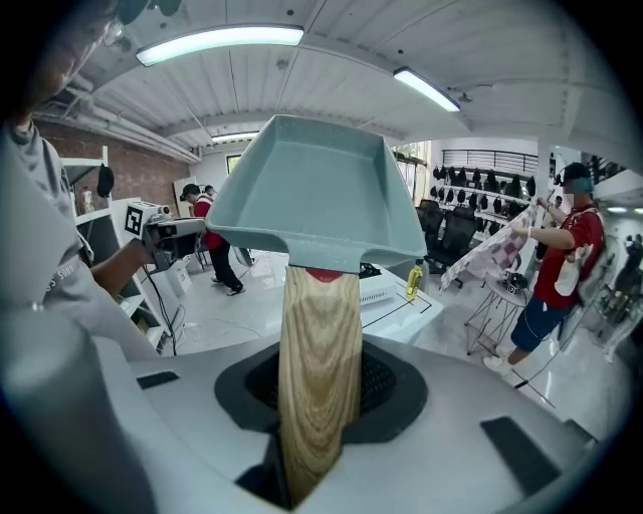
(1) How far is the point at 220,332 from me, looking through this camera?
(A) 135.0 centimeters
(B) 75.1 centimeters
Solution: (A)
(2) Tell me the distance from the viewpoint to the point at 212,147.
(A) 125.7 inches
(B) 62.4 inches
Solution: (A)
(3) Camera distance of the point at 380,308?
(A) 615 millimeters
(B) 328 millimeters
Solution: (A)
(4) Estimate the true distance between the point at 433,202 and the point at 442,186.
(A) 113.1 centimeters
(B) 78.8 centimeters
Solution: (A)
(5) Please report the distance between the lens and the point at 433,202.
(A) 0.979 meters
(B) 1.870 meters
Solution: (B)
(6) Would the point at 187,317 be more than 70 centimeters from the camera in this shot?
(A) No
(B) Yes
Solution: (B)
